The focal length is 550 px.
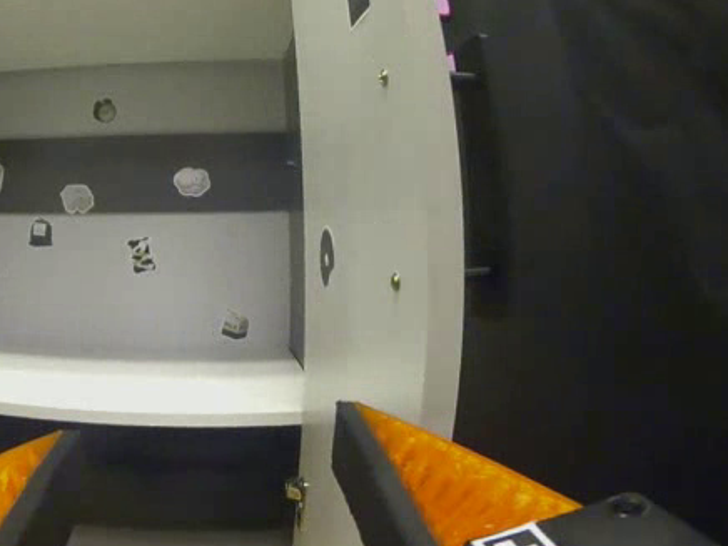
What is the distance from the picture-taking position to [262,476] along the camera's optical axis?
2.477 ft

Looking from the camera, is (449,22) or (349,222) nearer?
(349,222)

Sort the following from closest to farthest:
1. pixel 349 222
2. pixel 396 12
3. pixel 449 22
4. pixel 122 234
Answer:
1. pixel 396 12
2. pixel 349 222
3. pixel 122 234
4. pixel 449 22

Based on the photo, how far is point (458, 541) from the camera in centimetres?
9.7

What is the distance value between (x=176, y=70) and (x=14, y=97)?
0.255 meters

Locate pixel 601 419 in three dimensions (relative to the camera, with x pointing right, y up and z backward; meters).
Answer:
(0.541, -0.367, -1.056)

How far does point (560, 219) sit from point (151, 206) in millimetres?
792

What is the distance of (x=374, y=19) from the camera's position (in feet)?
0.793

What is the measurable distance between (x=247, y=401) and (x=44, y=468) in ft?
1.290

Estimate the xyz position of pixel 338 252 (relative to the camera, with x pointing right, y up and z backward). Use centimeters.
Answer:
(-1.7, 1.5, -35.6)

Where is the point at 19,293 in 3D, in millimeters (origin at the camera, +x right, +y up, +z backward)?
(-490, -48, -657)

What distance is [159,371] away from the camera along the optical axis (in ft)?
1.973

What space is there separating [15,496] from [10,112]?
75.4 cm

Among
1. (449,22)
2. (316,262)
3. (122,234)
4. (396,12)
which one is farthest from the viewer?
(449,22)

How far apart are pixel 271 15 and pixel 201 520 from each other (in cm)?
70.5

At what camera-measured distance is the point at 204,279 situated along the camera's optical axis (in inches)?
28.52

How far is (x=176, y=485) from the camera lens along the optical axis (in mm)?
692

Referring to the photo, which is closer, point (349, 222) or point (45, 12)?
point (349, 222)

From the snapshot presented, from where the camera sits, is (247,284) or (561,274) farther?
(561,274)

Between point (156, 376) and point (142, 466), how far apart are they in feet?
0.913

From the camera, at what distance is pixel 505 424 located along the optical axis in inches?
42.10

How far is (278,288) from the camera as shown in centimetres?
75.4

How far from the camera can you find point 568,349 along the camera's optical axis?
1.073 meters
